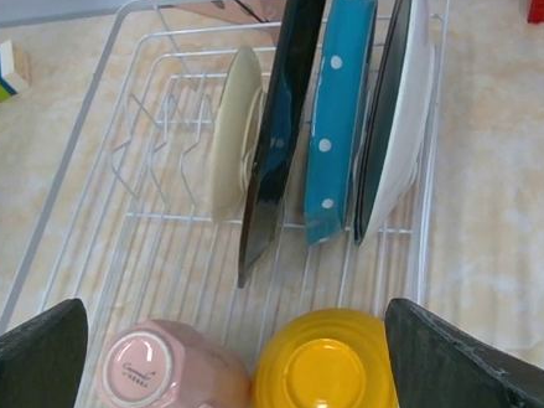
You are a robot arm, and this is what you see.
Query: To make more packing room between the gripper and the pink mug, which direction should the pink mug be pushed, as seen from the camera, left or right?
Result: left
Query: Would pulling the pink mug to the right bring it closer to the centre of the photo?
Result: yes
